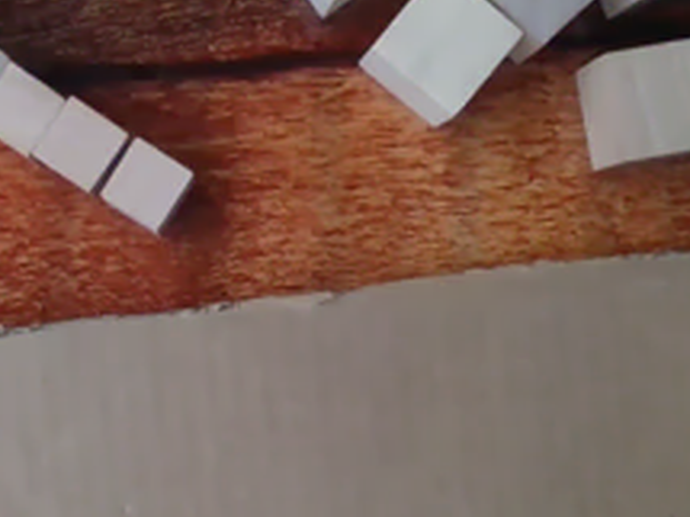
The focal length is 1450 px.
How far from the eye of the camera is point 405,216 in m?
0.430

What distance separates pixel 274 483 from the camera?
417 millimetres

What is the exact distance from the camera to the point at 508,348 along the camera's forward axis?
429 mm

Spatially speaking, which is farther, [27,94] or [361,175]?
[361,175]

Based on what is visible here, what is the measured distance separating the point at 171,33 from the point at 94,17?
0.076 ft

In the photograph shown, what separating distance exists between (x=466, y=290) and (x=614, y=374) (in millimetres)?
50

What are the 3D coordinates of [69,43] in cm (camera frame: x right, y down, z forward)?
(-8.1, -6.3, 42.1)

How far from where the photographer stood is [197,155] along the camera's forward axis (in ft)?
1.389

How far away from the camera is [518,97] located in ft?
1.429

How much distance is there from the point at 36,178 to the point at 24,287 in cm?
3.2

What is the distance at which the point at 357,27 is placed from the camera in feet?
1.414

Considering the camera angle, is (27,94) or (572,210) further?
(572,210)

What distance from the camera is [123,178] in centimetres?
40.2

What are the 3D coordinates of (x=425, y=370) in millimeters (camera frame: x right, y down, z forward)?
(23, 33, 425)

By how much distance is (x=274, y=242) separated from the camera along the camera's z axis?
425mm

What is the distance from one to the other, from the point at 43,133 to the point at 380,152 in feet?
0.325

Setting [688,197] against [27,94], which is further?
[688,197]

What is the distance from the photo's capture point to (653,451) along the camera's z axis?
43.3 cm

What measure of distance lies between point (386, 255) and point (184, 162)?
6.5 cm

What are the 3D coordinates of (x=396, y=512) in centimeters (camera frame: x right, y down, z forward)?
(1.5, 7.4, 42.2)
